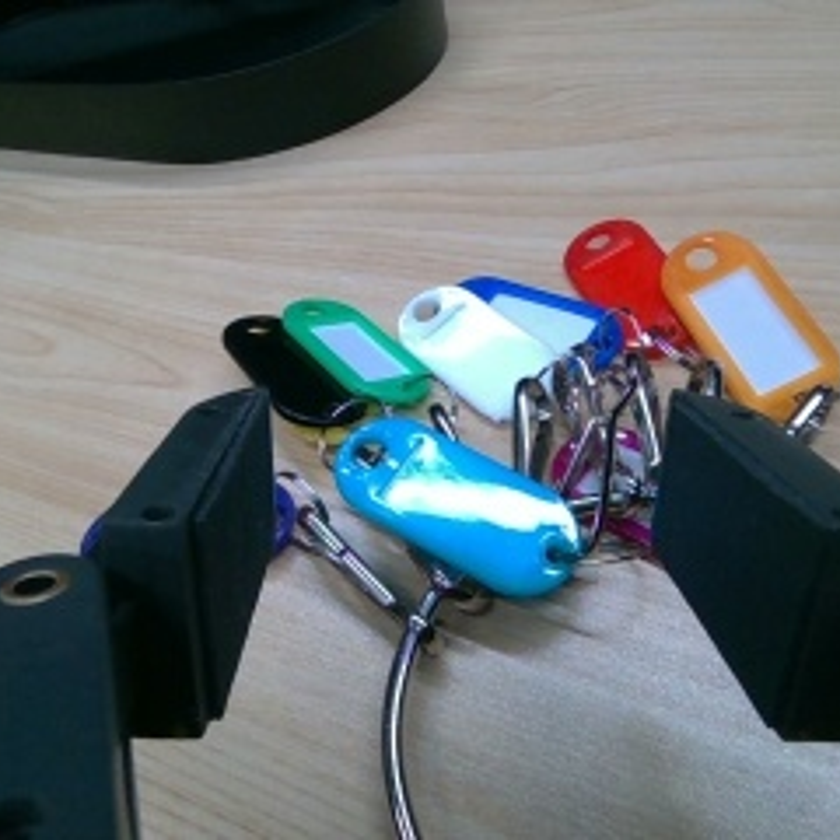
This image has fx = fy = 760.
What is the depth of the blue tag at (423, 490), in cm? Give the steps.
True size ≈ 4.8 cm
Edge pixels: (338, 448), (573, 565)
Size in pixels = √((573 − 338)² + (565 − 448)²) = 263 px
Distance = focal length × true size ÷ size in pixels = 760 × 4.8 ÷ 263 = 13.9 cm
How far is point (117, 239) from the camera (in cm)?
24.9
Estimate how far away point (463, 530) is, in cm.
13.4
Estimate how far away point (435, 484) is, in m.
0.14
